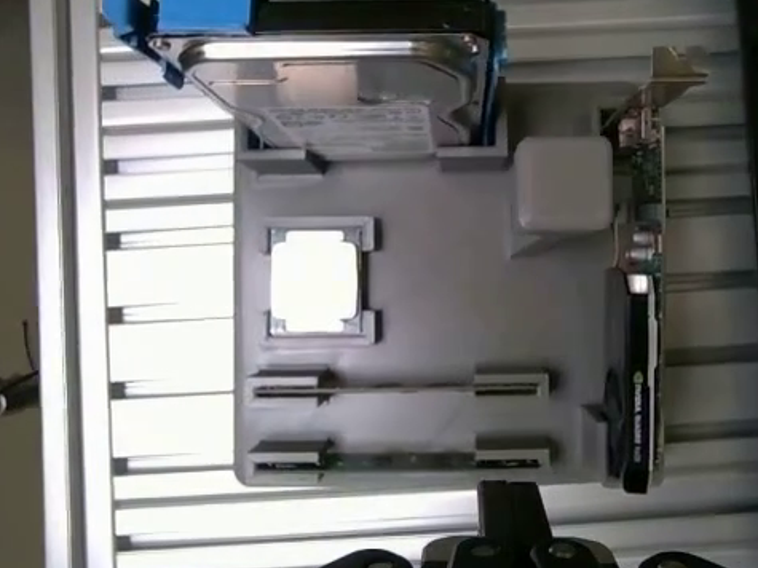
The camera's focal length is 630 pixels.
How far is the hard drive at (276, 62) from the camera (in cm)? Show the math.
Physical span ≈ 11.0 cm
Opposite edges: (151, 58), (497, 69)
Span in pixels = sqrt((497 - 151)^2 + (69 - 58)^2) = 346 px
Depth = focal length * physical span / span in pixels = 630 * 11.0 / 346 = 20.0 cm
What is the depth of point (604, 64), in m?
0.34
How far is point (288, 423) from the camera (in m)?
0.32
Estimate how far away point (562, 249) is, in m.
0.33
